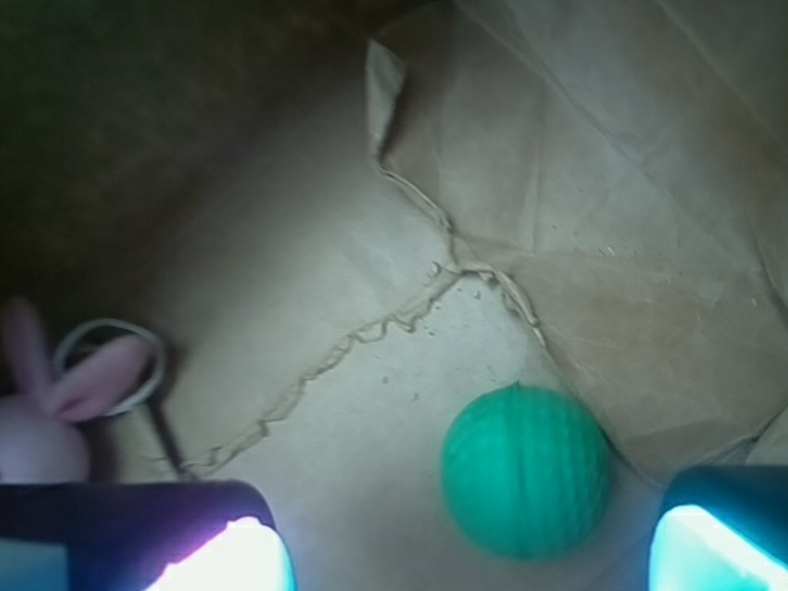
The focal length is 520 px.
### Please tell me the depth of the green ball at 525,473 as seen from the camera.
12.4 centimetres

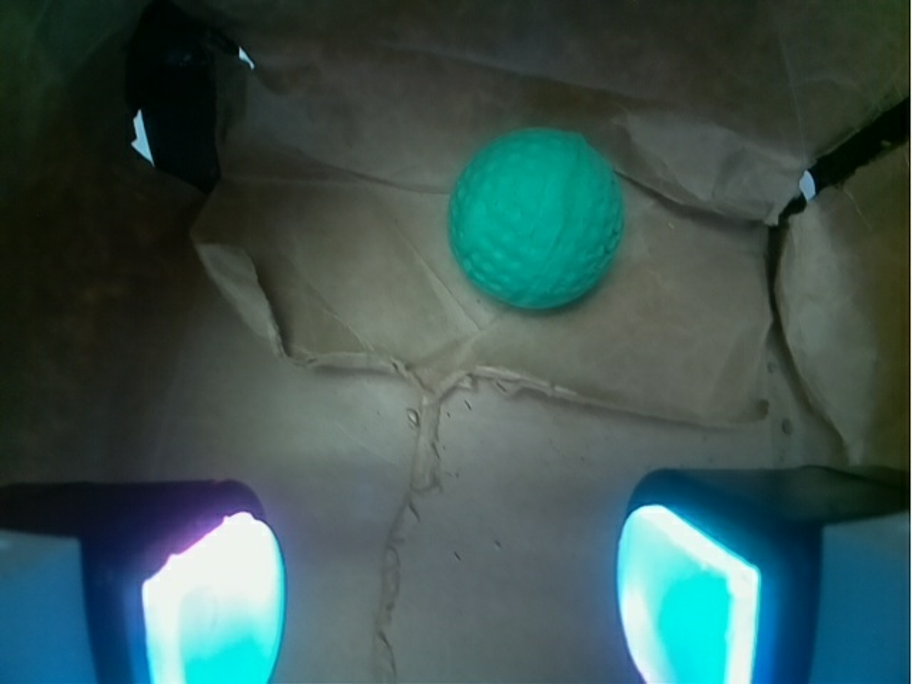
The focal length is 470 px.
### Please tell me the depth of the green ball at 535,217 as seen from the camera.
9.5 centimetres

